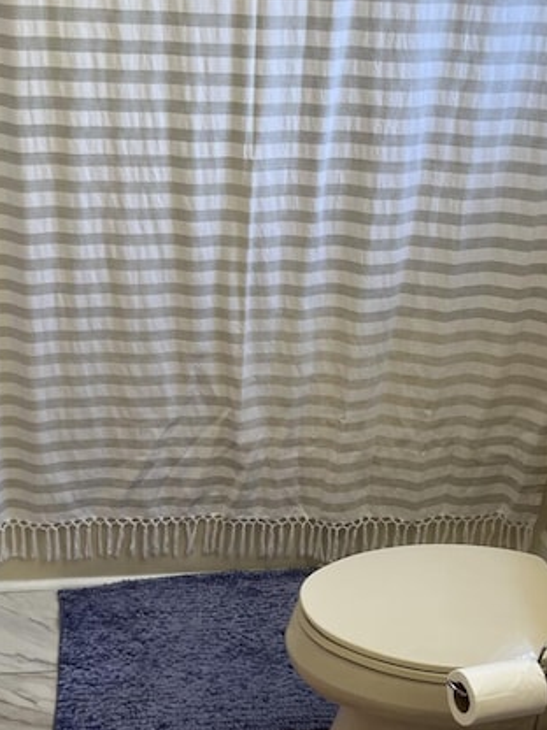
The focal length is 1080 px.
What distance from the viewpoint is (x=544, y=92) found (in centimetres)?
224

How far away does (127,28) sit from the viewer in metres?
2.07

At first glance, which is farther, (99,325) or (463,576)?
(99,325)

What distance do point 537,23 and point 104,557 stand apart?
1.47 metres

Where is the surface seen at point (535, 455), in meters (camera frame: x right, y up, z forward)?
(0.60, -0.21, 2.53)

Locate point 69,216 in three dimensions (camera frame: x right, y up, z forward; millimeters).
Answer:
(-408, 293, 2177)

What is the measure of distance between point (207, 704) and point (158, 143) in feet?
3.72

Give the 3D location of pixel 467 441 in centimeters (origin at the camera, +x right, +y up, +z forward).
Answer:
(44, -18, 251)

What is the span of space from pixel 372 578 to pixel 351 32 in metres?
1.03

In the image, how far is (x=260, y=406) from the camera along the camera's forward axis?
2.40 meters

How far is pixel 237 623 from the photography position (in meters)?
2.42

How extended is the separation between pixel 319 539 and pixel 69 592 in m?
0.61

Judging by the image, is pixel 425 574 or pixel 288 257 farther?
pixel 288 257

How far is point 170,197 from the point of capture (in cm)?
221

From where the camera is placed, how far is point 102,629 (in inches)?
93.5

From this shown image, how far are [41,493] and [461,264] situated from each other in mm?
1046

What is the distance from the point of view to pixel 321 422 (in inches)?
96.1

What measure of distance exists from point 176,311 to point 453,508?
0.82 m

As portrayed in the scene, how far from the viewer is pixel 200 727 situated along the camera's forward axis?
2119mm

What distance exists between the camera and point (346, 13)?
2119 mm
